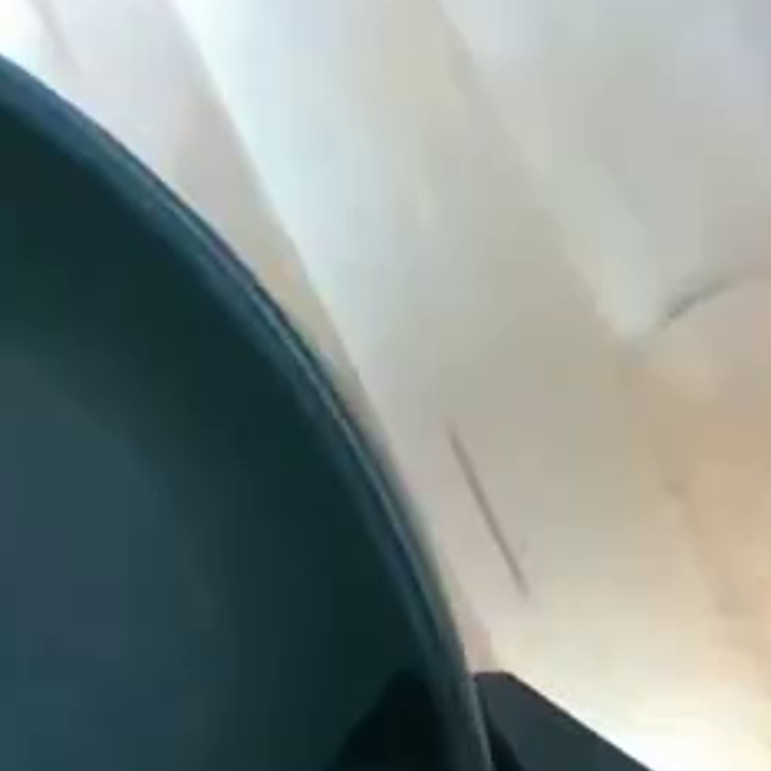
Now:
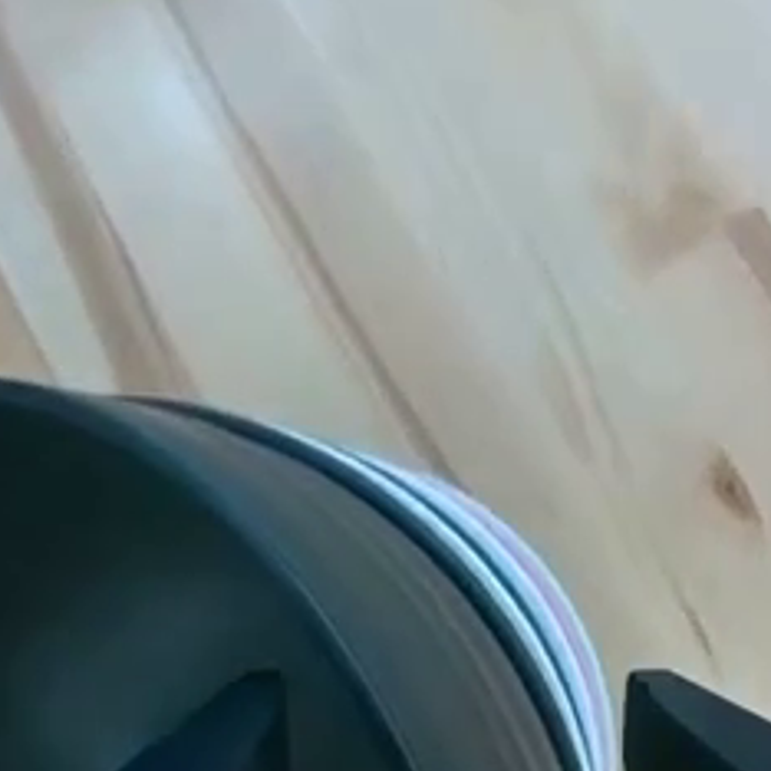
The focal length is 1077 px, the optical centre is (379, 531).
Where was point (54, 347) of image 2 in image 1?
out of view
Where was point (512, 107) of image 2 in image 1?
out of view
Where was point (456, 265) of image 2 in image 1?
out of view
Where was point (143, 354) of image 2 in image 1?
out of view
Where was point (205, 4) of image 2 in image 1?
out of view
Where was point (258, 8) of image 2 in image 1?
out of view
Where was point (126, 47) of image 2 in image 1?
out of view
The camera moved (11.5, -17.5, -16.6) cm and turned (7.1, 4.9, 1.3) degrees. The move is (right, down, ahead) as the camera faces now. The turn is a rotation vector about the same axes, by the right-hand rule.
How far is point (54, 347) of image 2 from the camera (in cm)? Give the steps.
Match in image 1: out of view, so can't triangulate
Depth by eye ≈ 36.9 cm
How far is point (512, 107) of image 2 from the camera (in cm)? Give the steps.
Match in image 1: out of view, so can't triangulate
Depth by eye ≈ 32.9 cm
